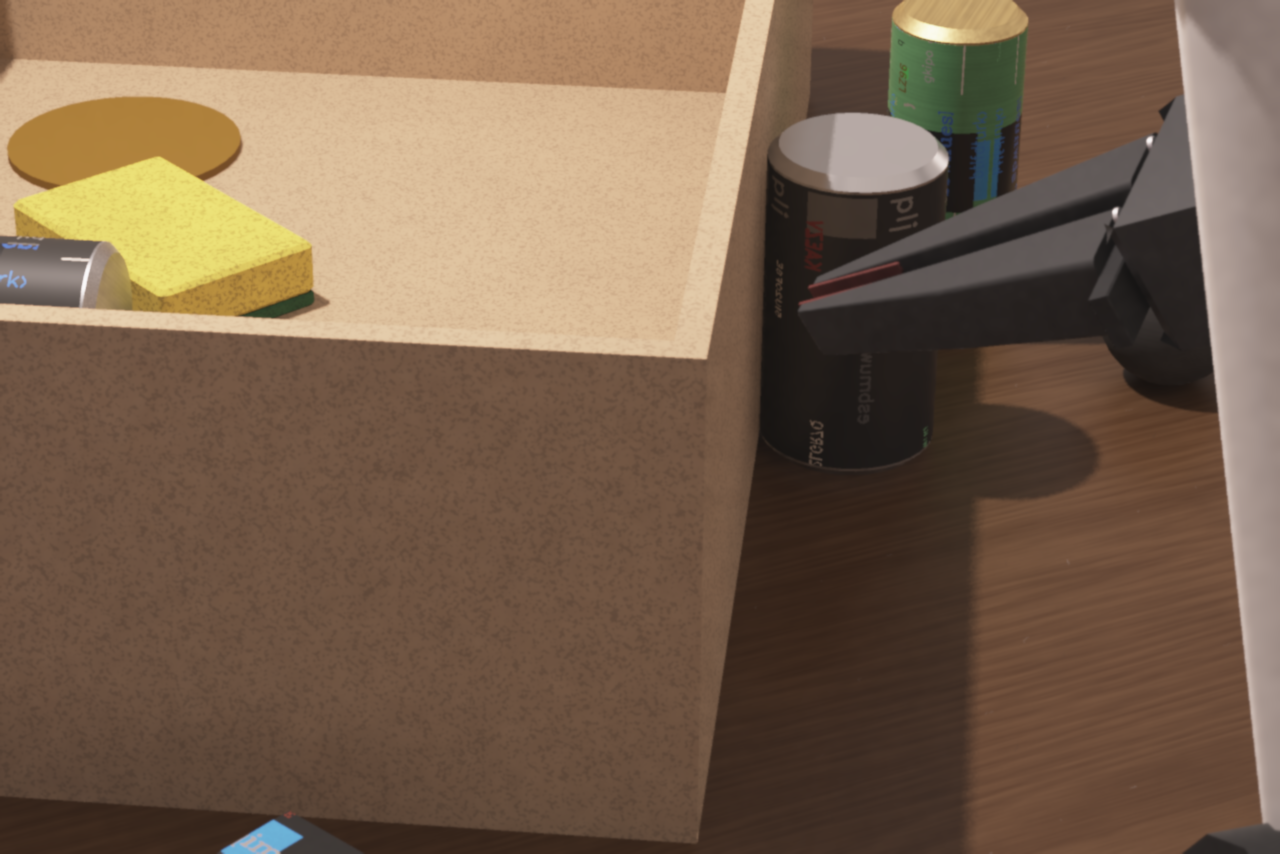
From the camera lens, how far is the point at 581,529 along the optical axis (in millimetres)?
949

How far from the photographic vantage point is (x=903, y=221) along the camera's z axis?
3.780ft

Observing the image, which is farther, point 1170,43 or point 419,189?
point 1170,43

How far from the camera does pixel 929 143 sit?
3.841 ft

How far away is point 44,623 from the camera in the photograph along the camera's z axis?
0.985 metres

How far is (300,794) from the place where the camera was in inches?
39.61

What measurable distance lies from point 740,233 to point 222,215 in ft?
1.147

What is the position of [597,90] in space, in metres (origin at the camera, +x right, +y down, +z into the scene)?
(-0.020, -0.159, 1.517)

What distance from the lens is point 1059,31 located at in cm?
159.5

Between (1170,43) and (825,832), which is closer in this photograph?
(825,832)

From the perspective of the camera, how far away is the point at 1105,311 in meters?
0.836

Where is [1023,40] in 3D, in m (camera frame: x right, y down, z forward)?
(0.149, -0.150, 1.250)

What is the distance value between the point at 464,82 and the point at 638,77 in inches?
3.27

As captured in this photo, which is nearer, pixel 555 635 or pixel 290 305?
pixel 555 635

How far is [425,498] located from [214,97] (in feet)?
1.967

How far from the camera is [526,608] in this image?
0.964 m

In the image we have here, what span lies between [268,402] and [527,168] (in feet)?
1.686
